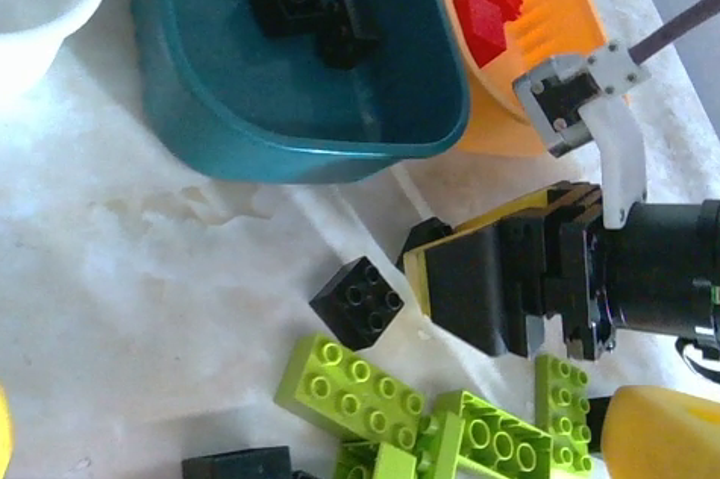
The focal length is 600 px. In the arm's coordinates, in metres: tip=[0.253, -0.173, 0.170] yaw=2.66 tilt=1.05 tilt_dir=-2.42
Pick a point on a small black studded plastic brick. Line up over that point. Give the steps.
Small black studded plastic brick: pixel (358, 303)
Spot straight below the gripper: (71, 465)
Error right in the picture ~ 0.109 m
Error up in the picture ~ 0.073 m
Picture right, in the arm's axes = (cos(yaw), sin(yaw)) = (cos(2.66), sin(2.66)) = (-0.886, 0.463)
Picture up, in the arm's axes = (-sin(yaw), cos(yaw)) = (-0.463, -0.886)
Move = error right * picture right + error up * picture up = 0.109 * (-0.886, 0.463) + 0.073 * (-0.463, -0.886) = (-0.130, -0.014) m
Target = tip + move = (0.253, -0.173) + (-0.130, -0.014) = (0.123, -0.187) m
Length of the move = sqrt((-0.130)**2 + (-0.014)**2) = 0.131 m
Lined up before the move (within 0.02 m)? 0.131 >= 0.02, so no
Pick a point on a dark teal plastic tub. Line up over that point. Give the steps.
Dark teal plastic tub: pixel (397, 111)
Spot straight below the gripper: (71, 465)
Error right in the picture ~ 0.138 m
Error up in the picture ~ 0.189 m
Picture right, in the arm's axes = (cos(yaw), sin(yaw)) = (cos(2.66), sin(2.66)) = (-0.886, 0.463)
Picture up, in the arm's axes = (-sin(yaw), cos(yaw)) = (-0.463, -0.886)
Move = error right * picture right + error up * picture up = 0.138 * (-0.886, 0.463) + 0.189 * (-0.463, -0.886) = (-0.210, -0.104) m
Target = tip + move = (0.253, -0.173) + (-0.210, -0.104) = (0.043, -0.277) m
Length of the move = sqrt((-0.210)**2 + (-0.104)**2) = 0.234 m
Lined up before the move (within 0.02 m)? 0.234 >= 0.02, so no
